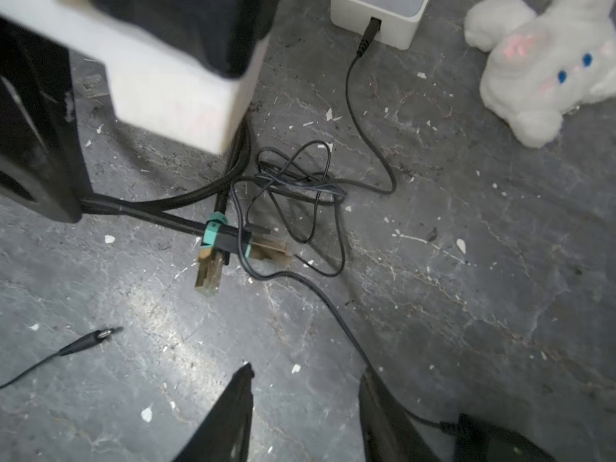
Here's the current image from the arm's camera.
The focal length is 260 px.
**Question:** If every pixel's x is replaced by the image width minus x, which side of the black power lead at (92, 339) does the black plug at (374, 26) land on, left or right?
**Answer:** left

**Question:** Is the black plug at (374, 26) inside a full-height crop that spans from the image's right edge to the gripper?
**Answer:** yes

